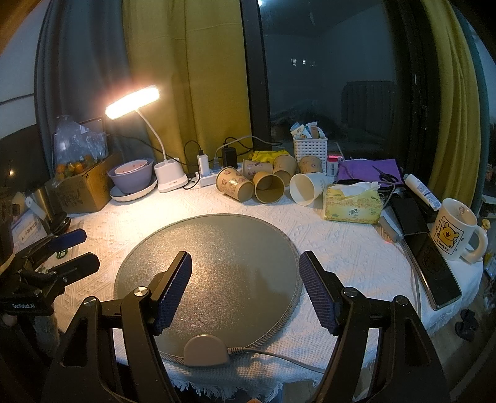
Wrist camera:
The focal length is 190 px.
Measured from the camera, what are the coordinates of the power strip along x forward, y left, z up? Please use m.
(0.567, 0.106, 0.074)

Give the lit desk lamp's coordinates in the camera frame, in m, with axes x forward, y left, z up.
(0.363, 0.279, 0.253)

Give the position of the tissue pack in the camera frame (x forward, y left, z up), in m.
(0.321, -0.200, -0.006)

